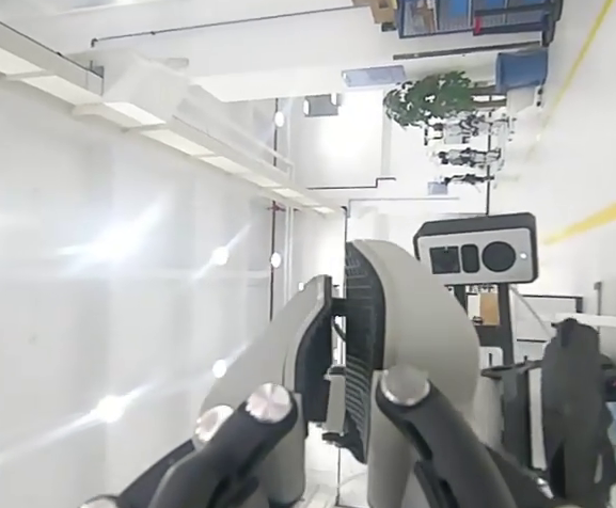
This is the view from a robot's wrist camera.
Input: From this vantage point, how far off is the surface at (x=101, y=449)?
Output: The distance from the camera to the surface at (x=101, y=449) is 16.4 feet.
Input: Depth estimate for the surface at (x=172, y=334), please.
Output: The surface at (x=172, y=334) lies at roughly 20.0 feet from the camera.
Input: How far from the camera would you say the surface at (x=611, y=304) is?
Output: The range from the camera to the surface at (x=611, y=304) is 9.4 feet.
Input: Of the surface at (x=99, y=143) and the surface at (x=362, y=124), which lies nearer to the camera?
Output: Between the surface at (x=99, y=143) and the surface at (x=362, y=124), the one more in the foreground is the surface at (x=99, y=143).
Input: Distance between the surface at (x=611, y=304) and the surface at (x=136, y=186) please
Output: The 3D distance between the surface at (x=611, y=304) and the surface at (x=136, y=186) comes to 16.6 feet.
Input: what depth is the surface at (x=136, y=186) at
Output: The surface at (x=136, y=186) sits 19.1 feet from the camera.
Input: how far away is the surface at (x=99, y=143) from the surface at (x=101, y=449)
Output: Straight-line distance, the surface at (x=101, y=449) to the surface at (x=99, y=143): 10.9 feet.
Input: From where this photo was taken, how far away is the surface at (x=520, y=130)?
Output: The range from the camera to the surface at (x=520, y=130) is 19.0 feet.
